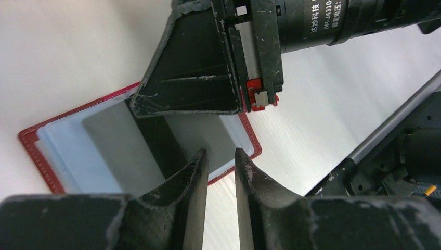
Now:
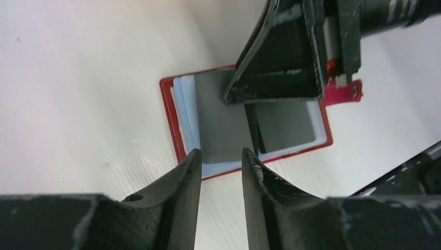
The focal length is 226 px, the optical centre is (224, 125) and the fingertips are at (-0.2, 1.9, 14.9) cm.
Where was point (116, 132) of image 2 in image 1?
out of view
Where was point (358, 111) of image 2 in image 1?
[280, 117]
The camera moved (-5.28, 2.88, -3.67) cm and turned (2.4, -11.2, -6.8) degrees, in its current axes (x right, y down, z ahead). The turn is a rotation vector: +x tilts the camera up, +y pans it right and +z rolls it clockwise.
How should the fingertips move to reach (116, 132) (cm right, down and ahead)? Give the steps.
Match in image 1: out of view, so can't triangulate
Estimated depth ~ 20.9 cm
Right of the camera = (x - centre x) * depth / focal length = (116 - 224) * 20.9 / 226 = -10.0 cm
Down from the camera = (y - centre y) * depth / focal length = (132 - 125) * 20.9 / 226 = 0.6 cm
Offset = (right, down, depth) - fingertips = (-10.0, 0.6, 20.9) - (-0.2, 1.9, 14.9) = (-9.8, -1.3, 6.0) cm
Between the fingers? no
